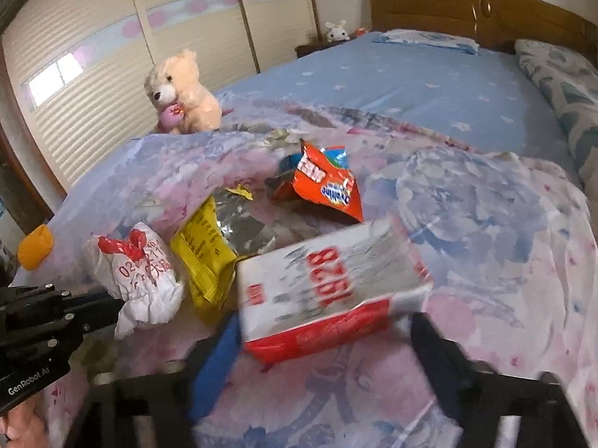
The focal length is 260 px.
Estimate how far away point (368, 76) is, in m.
0.691
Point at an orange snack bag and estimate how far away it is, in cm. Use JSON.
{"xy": [328, 187], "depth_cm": 16.2}
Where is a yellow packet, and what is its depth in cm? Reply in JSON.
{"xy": [203, 259], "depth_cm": 13.0}
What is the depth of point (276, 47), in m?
1.602
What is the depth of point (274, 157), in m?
0.255
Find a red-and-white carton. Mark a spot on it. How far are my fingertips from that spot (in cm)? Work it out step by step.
Where the fingertips would meet: at (326, 317), depth ~ 12.9 cm
Red-and-white carton: at (336, 280), depth ~ 11.5 cm
Ahead = object depth - fingertip depth = 11.5 - 12.9 = -1.4 cm
Right of the fingertips ~ 0.4 cm
Down from the fingertips ~ -2.1 cm
Distance = sqrt(ahead**2 + right**2 + down**2) = sqrt((-1.4)**2 + 0.4**2 + (-2.1)**2) = 2.6 cm
